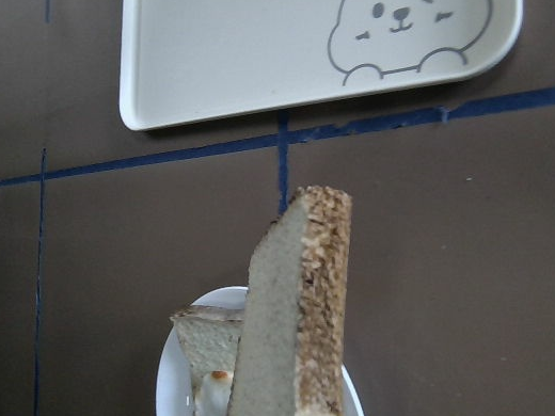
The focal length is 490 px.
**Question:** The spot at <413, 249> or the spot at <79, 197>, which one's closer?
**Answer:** the spot at <413, 249>

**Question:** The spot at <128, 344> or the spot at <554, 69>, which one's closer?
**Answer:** the spot at <554, 69>

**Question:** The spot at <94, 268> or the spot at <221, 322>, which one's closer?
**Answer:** the spot at <221, 322>

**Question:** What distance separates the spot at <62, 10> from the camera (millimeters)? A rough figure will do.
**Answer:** 617 mm

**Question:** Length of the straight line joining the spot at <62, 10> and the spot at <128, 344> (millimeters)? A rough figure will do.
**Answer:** 424 mm

